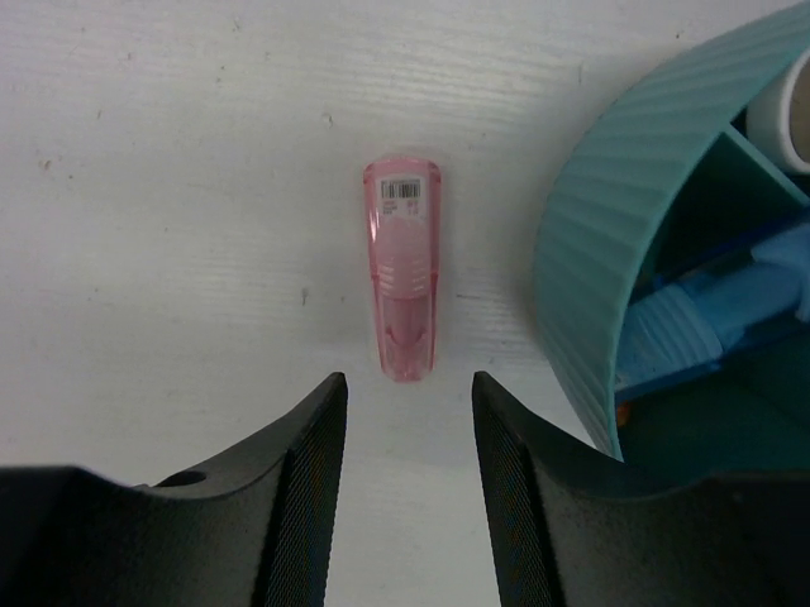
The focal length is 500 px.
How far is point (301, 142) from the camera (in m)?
0.17
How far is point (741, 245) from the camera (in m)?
0.10
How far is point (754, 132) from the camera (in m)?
0.10
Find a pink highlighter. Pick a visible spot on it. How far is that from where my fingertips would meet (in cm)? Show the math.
Where the fingertips would meet: at (410, 371), depth ≈ 14.9 cm
Pink highlighter: at (403, 186), depth ≈ 17.0 cm
Ahead = object depth − fingertip depth = 17.0 − 14.9 = 2.1 cm
Right of the fingertips ≈ -0.3 cm
Down from the fingertips ≈ -6.0 cm
Distance = √(ahead² + right² + down²) = √(2.1² + (-0.3)² + (-6.0)²) = 6.4 cm
